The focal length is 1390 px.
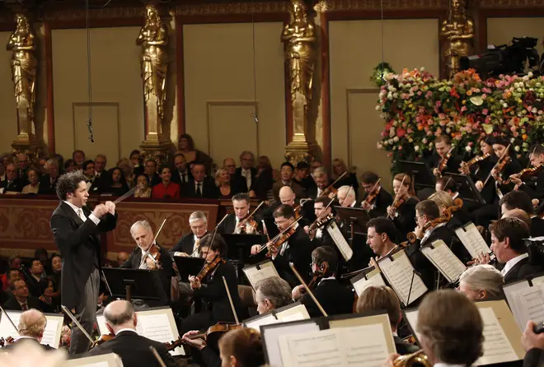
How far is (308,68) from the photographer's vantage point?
19.7 meters

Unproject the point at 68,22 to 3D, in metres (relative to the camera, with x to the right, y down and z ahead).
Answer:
(-3.23, -2.56, 22.05)

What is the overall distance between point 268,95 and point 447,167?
6118mm

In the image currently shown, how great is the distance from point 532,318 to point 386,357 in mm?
1143

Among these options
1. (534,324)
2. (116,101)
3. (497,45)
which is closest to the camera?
(534,324)

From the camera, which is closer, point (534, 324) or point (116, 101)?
point (534, 324)

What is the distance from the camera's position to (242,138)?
20.9 metres

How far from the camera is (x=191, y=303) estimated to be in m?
11.7

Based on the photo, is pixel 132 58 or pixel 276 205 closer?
pixel 276 205

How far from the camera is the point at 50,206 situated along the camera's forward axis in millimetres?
18542

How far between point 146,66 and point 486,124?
278 inches

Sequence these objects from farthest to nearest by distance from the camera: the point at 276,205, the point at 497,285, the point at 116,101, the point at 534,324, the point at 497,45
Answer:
1. the point at 116,101
2. the point at 497,45
3. the point at 276,205
4. the point at 497,285
5. the point at 534,324

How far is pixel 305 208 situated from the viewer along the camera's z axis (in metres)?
15.1

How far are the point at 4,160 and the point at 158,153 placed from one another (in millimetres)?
2369

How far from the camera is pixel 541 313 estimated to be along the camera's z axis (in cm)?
636

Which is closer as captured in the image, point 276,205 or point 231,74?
point 276,205

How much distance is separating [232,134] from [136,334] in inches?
531

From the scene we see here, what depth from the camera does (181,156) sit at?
19098mm

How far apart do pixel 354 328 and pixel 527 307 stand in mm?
1129

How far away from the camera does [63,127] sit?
73.2 feet

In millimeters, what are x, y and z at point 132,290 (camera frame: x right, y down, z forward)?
(-1092, 834, 10856)

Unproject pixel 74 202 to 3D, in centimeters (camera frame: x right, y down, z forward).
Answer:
(-153, 15, 1078)

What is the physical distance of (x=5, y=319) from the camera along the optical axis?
9.38m
